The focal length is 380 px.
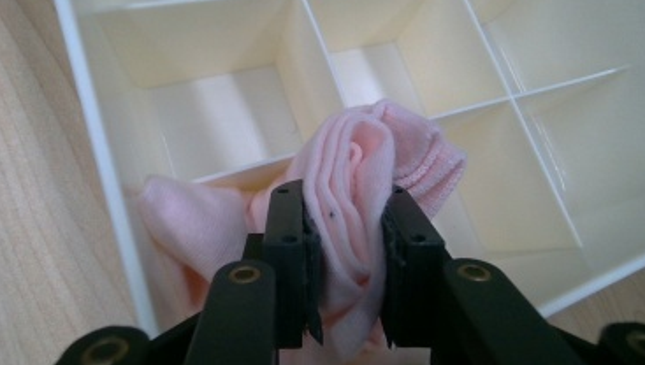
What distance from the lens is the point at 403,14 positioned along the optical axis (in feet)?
0.567

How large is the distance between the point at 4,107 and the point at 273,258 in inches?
5.46

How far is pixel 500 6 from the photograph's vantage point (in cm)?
20.1

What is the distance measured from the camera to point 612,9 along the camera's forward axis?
0.553ft

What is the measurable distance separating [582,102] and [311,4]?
0.137 metres

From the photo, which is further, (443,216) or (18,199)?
(443,216)

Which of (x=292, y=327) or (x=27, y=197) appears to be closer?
(x=292, y=327)

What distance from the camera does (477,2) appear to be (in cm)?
19.2

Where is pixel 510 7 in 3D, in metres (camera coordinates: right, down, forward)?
(0.098, -0.092, 0.204)

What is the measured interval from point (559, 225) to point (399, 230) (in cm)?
10.1

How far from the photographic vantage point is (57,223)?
135mm

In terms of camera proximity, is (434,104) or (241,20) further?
(434,104)

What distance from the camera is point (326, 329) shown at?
82 mm

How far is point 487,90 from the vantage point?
15.6 centimetres

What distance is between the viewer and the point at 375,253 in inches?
3.20

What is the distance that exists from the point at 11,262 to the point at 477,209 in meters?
0.187

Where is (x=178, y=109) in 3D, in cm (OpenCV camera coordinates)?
(-6.0, -3.0, 15.6)

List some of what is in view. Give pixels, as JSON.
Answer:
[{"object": "pink cloth", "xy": [373, 160]}, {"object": "box wall", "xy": [101, 125]}]
